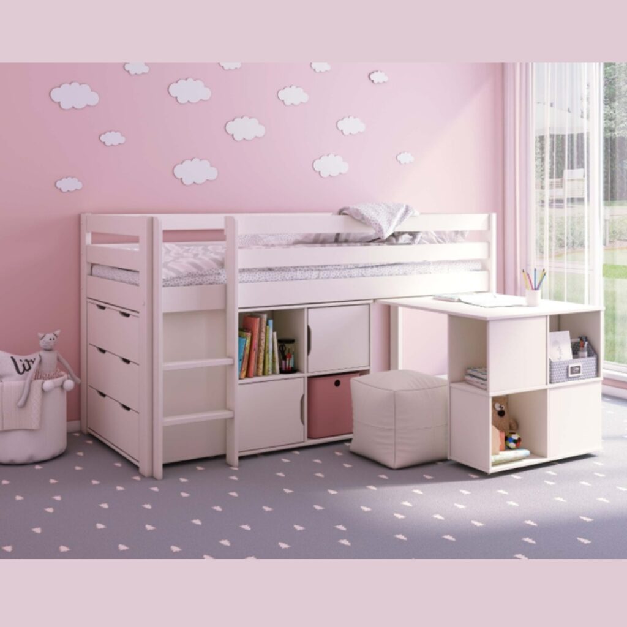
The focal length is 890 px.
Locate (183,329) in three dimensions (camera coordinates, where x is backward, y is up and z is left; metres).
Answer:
(-3.49, -0.06, 0.51)

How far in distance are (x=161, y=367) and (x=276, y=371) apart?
2.01 ft

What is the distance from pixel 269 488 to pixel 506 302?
4.15 ft

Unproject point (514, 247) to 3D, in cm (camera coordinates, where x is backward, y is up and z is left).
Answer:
(-514, 38, -116)

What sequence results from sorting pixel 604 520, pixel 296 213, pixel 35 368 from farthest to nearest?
1. pixel 296 213
2. pixel 35 368
3. pixel 604 520

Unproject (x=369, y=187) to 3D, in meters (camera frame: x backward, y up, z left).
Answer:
(-4.77, 0.67, -0.30)

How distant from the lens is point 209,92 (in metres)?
4.23

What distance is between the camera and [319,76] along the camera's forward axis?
4562mm

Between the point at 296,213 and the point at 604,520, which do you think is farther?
the point at 296,213

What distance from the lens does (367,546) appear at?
265cm

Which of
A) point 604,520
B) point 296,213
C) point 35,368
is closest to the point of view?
point 604,520

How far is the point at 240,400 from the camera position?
12.0 feet

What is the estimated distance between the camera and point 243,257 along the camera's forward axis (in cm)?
357

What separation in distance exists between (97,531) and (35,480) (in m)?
0.66

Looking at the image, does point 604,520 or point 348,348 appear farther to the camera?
point 348,348

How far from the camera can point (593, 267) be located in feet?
15.5

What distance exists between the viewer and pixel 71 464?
140 inches

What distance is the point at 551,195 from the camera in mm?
4914

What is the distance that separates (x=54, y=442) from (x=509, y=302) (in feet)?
6.40

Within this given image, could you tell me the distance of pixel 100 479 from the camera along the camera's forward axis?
335cm

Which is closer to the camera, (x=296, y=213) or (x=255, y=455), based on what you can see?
(x=255, y=455)

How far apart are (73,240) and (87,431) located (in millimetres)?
859

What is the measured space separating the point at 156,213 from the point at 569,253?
224 centimetres
